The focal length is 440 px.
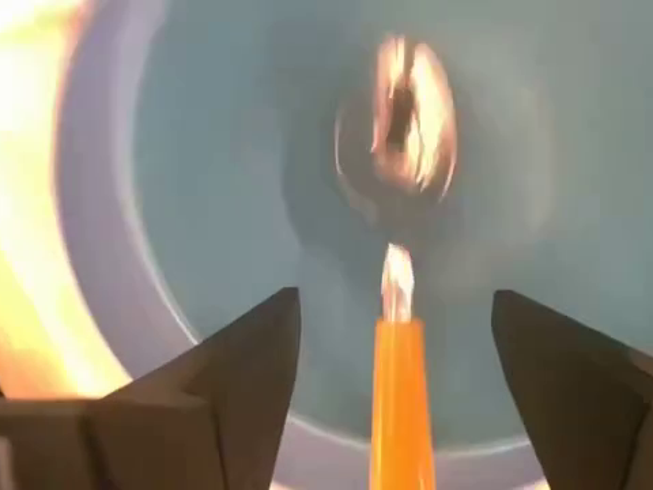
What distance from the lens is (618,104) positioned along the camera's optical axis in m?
0.149

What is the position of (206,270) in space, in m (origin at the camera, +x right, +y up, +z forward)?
(-0.052, -0.011, 0.198)

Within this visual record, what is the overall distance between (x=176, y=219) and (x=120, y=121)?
0.143 feet

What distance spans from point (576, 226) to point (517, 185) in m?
0.028

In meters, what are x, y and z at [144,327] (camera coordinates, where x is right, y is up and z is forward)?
(-0.078, -0.036, 0.199)

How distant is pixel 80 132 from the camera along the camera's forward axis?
0.177 m

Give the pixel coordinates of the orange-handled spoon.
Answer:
[399,339]

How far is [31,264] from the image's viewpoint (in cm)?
23.3

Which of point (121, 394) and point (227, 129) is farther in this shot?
point (227, 129)

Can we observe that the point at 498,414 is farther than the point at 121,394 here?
Yes

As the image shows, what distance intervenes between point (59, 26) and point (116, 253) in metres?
0.103

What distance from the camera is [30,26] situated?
20.5 centimetres

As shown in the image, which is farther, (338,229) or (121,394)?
(338,229)

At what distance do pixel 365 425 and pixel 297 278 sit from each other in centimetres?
7.6

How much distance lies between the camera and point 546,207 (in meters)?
0.165

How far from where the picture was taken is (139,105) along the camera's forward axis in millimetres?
182

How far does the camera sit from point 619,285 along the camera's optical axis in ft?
0.522

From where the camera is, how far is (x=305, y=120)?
18.0 cm
